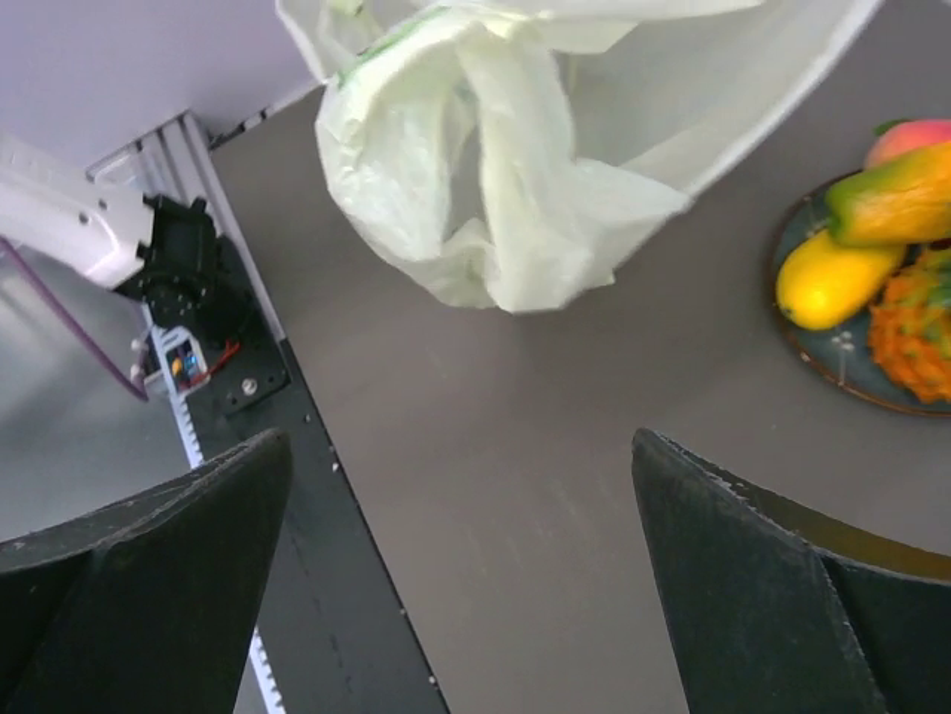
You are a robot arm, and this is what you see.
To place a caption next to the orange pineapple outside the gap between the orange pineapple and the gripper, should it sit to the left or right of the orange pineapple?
right
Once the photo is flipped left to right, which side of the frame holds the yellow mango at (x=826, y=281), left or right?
left
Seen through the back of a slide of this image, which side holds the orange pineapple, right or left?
left
